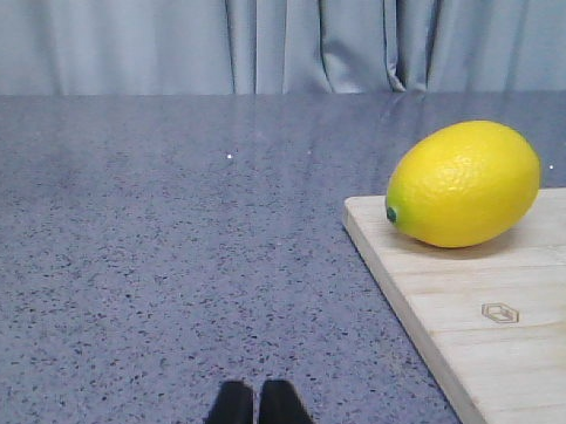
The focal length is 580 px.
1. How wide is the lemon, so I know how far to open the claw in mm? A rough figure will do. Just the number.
78
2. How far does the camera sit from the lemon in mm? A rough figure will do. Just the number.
293
